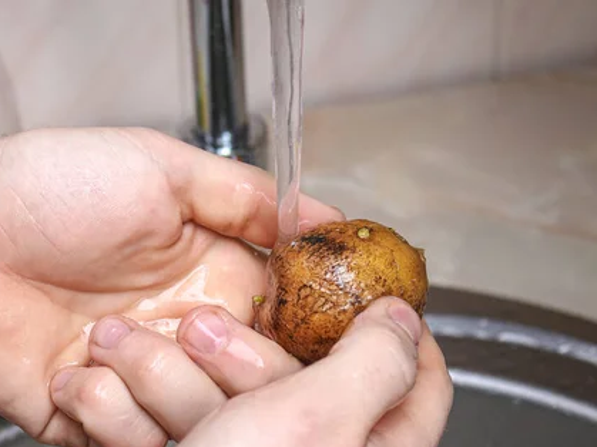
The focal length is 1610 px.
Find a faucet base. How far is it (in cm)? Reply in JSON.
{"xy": [235, 143], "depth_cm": 74.1}
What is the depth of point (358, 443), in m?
0.52
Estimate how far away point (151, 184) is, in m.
0.62
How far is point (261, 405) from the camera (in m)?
0.53
